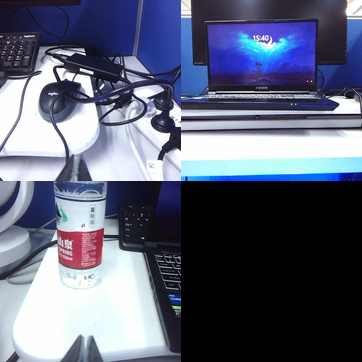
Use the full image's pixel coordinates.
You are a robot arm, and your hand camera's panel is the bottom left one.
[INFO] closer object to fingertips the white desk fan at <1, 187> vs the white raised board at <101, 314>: the white raised board
